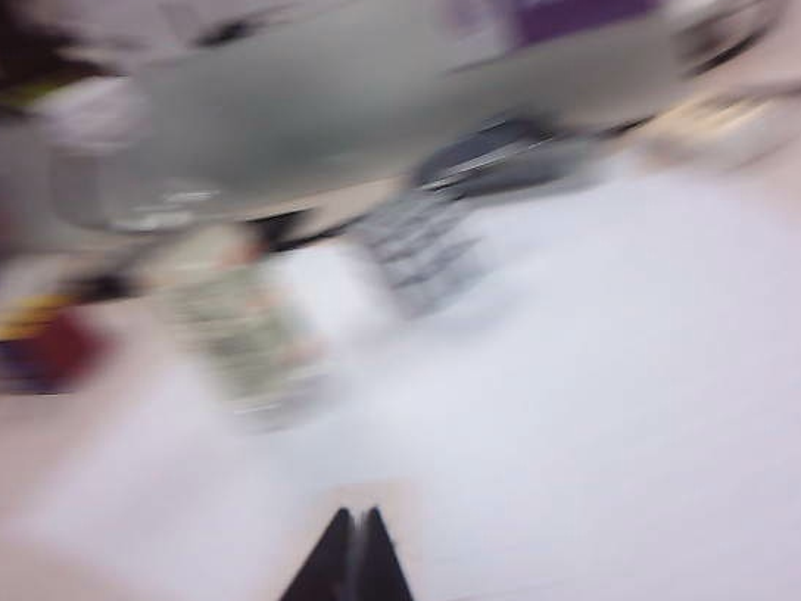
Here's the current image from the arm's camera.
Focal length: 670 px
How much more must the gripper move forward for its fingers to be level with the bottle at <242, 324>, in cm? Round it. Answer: Roughly 22 cm ahead of the tips.
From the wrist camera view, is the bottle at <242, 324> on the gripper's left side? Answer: Yes
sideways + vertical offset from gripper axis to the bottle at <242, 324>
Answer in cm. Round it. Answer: The gripper should go 9 cm left and 13 cm down.
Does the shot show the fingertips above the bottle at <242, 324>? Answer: No.
